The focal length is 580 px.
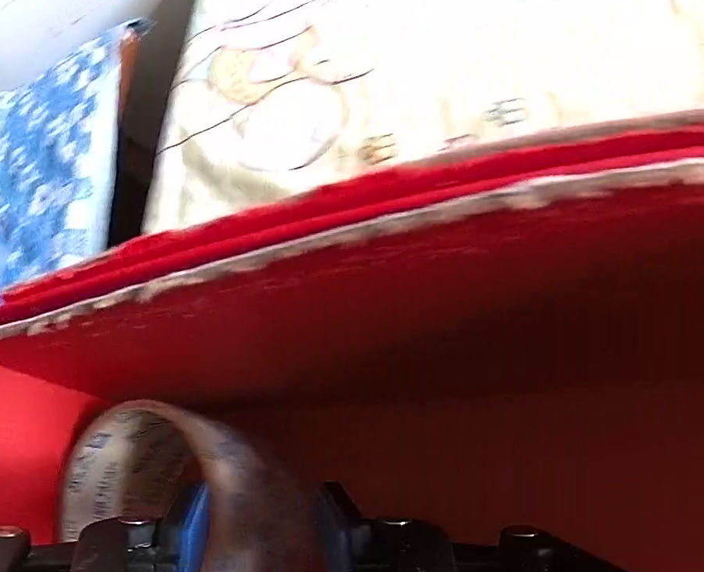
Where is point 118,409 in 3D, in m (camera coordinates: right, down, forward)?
(-0.082, 0.043, 0.193)

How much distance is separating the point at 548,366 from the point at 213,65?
0.941ft

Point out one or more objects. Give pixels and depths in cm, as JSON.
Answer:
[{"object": "tape roll", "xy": [231, 515], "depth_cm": 16.8}, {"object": "pale printed cover", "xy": [420, 36], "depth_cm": 28.2}]

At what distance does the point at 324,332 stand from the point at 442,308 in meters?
0.031

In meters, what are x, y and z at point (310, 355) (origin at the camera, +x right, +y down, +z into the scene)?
(-0.011, 0.019, 0.158)

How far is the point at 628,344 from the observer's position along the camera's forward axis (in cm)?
14.4

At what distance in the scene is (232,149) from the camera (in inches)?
12.18

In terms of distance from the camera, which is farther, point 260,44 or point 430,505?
point 260,44

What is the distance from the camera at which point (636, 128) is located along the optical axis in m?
0.079

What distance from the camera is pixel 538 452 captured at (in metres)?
0.183

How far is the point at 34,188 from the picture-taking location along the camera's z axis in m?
0.433

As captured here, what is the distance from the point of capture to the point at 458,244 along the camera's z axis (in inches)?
3.82

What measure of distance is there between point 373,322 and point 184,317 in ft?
0.140

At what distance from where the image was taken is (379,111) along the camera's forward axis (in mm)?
274

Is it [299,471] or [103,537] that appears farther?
[299,471]

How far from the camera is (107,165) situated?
1.339 ft

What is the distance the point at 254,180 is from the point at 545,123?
14.5 centimetres

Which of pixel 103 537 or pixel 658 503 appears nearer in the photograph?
pixel 103 537
